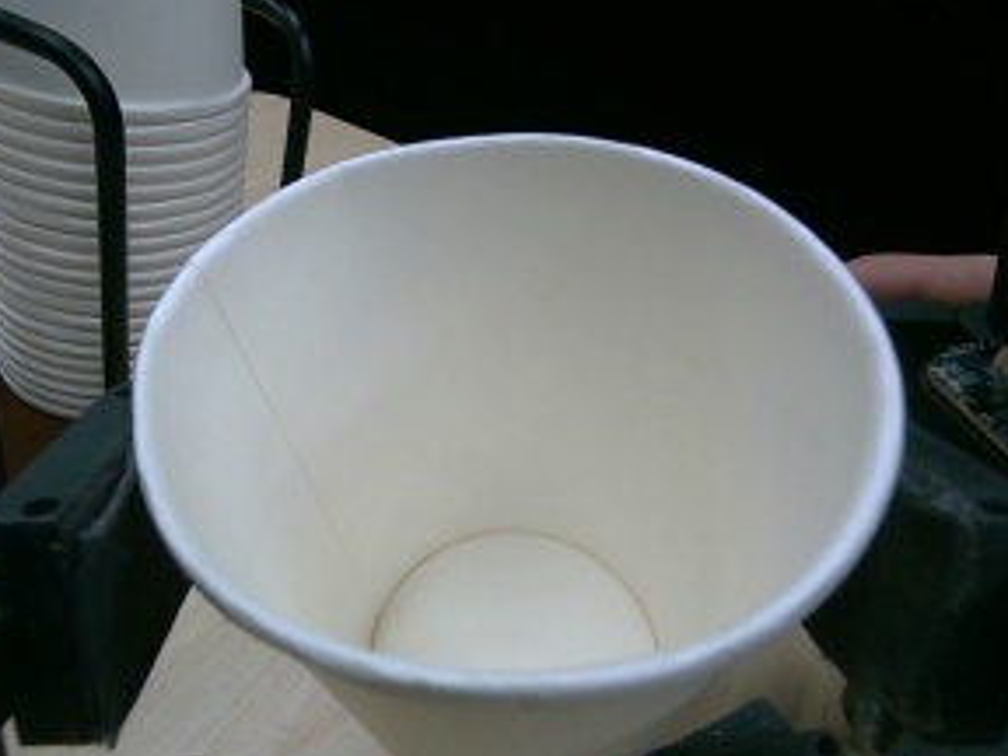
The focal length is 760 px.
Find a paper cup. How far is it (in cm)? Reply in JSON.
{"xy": [512, 463], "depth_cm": 12.5}
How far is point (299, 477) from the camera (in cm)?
9.9
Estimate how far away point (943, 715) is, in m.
0.070
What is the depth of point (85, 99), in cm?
15.8
